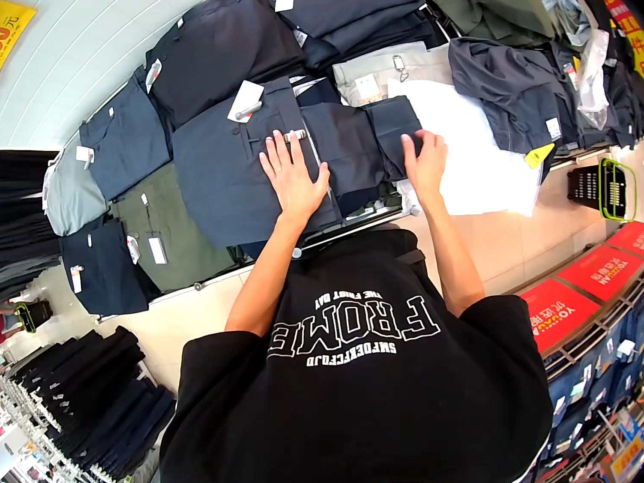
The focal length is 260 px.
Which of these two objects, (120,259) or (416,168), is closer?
(416,168)

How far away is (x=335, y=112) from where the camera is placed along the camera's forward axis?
47.6cm

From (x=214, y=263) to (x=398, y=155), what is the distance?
0.505 m

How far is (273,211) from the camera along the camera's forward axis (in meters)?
0.500

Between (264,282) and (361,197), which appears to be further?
(361,197)

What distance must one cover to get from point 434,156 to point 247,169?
14.04 inches

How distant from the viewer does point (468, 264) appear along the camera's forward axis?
0.403 metres

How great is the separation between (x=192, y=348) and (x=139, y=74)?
2.300ft

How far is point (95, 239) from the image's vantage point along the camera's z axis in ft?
1.949

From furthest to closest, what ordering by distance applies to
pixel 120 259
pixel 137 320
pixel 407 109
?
pixel 137 320 → pixel 120 259 → pixel 407 109

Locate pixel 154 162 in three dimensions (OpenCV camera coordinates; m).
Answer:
(-0.428, -0.209, 0.561)

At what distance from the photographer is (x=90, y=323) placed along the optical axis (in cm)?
168.0

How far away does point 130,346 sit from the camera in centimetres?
150.8

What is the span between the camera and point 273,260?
0.431 metres

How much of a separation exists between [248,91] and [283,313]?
0.424 metres

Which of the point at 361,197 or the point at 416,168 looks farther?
the point at 361,197

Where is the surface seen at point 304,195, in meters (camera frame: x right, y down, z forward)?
(-0.030, -0.081, 0.461)

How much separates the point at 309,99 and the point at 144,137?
444mm

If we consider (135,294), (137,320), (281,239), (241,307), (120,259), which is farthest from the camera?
(137,320)

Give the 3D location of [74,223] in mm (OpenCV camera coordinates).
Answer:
(-807, -67, 579)

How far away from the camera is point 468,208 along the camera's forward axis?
56.2 cm

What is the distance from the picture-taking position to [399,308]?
0.311 meters

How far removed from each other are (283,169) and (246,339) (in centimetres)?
30.3
